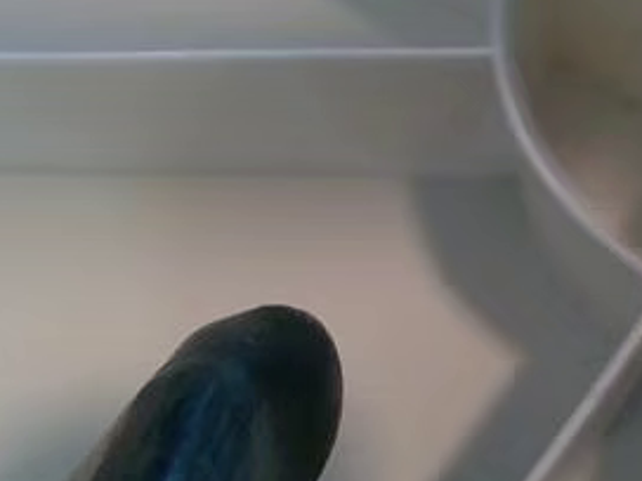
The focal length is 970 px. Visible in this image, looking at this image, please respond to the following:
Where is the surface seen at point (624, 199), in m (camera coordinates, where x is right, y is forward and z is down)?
(0.041, 0.128, -0.006)

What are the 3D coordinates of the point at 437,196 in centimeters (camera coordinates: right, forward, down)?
(1.7, 13.7, -0.6)

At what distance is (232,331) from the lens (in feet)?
0.291

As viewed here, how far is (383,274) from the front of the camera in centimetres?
13.5

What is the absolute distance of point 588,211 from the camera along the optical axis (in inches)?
4.26

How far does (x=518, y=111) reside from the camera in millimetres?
109

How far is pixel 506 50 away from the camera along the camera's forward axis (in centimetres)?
11.8

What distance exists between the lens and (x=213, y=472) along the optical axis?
0.069m

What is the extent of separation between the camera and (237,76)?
0.130m

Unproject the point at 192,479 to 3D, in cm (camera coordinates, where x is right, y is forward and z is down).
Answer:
(-0.9, 6.7, 1.6)

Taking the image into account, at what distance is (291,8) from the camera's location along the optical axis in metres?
0.168

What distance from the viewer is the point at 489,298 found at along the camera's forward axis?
128 millimetres
